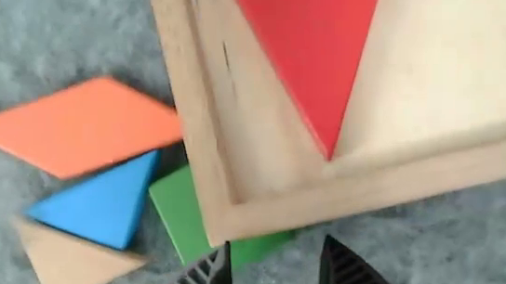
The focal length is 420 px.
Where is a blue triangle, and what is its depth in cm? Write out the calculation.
Position in the image: (99, 206)
Endpoints: (90, 177), (123, 248)
Span in the image = √((123 − 90)² + (248 − 177)²) = 78 px
True span ≈ 2.5 cm
Distance = focal length × true span / span in the image = 420 × 2.5 / 78 = 13.5 cm
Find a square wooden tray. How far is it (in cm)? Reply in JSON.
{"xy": [396, 180], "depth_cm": 11.8}
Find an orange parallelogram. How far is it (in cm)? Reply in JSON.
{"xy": [81, 125], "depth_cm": 13.2}
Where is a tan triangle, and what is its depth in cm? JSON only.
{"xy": [67, 259], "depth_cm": 13.9}
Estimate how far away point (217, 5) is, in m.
0.129
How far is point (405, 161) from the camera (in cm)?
12.7
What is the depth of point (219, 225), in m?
0.123
